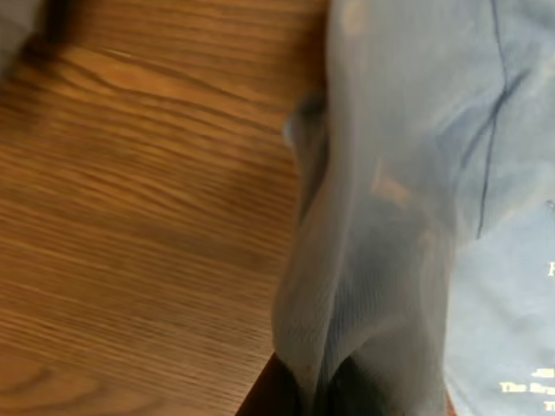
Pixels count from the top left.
[request] How far from the camera would you say the point at (174, 208) is? (Unit: centimetres)
[reply] 22.3
[request] What depth does the camera see the point at (547, 56) at? (Unit: centimetres)
[reply] 17.8
[request] I wonder if the point at (528, 32) is further away from the camera than the point at (83, 131).
[reply] no
[request] If I'm looking through this camera, how far away is the point at (458, 353)? (Unit: centimetres)
[reply] 20.6
[request] distance from the point at (519, 244) to the point at (83, 131)? (Unit: centimetres)
[reply] 20.2
